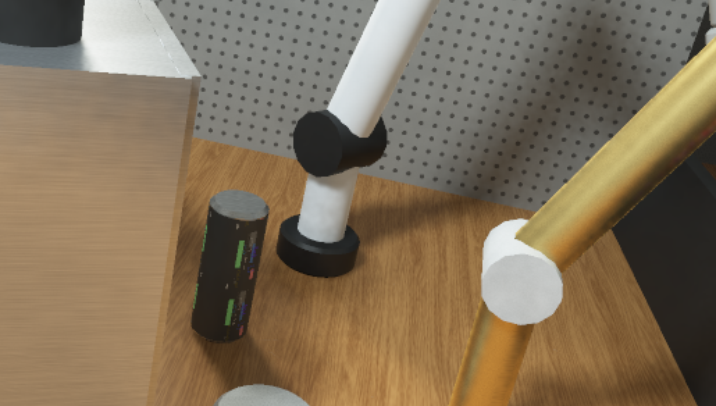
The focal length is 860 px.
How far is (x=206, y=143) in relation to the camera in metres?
1.206

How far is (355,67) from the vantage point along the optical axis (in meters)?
0.848

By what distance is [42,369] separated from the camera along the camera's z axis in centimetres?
49.6

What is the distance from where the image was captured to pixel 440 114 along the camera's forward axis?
1183mm

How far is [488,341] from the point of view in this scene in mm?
631

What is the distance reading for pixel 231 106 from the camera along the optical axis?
1196 millimetres

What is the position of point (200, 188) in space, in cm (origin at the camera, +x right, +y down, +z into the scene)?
(-19.7, -1.8, 107.1)

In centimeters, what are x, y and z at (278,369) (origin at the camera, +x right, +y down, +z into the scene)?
(-7.1, 14.7, 77.2)

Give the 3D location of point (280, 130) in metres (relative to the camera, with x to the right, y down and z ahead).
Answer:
(-0.110, -0.103, 1.206)

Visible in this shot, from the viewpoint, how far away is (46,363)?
49.6cm

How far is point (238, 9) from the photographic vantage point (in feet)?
3.740

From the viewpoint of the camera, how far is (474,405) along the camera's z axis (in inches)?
25.62

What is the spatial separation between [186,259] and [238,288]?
16.6 centimetres
